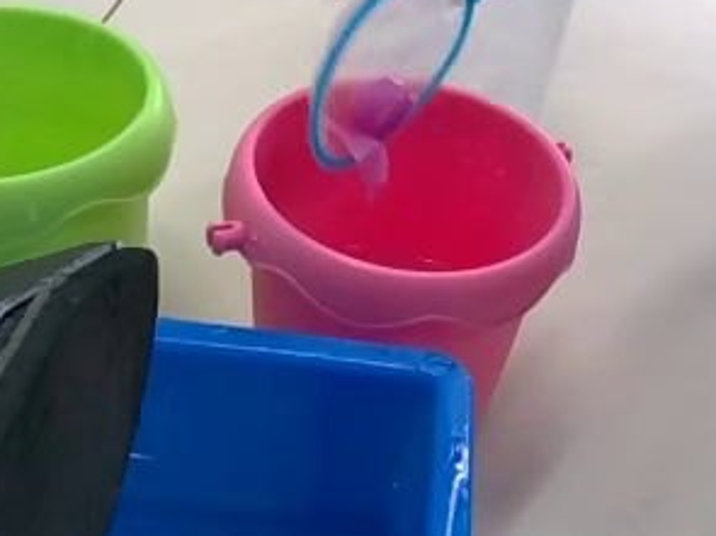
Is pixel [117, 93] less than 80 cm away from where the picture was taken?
Yes
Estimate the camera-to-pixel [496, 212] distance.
Depth: 34.5 cm.
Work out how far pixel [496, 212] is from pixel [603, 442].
I get 9.4 cm.
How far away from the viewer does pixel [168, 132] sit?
Approximately 32.9 cm.
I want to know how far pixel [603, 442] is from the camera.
About 34.8 cm.
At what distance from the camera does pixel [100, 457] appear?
Close to 8.3 cm.
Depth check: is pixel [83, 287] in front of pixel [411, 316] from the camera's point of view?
Yes
